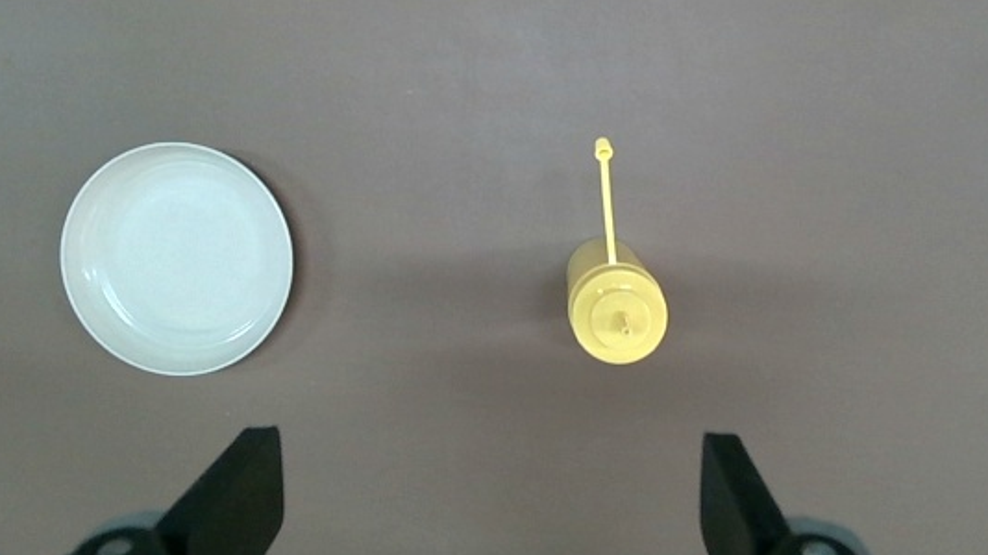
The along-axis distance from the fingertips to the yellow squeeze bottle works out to 11.1 inches.
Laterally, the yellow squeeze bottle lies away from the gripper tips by 2.3 inches to the right.
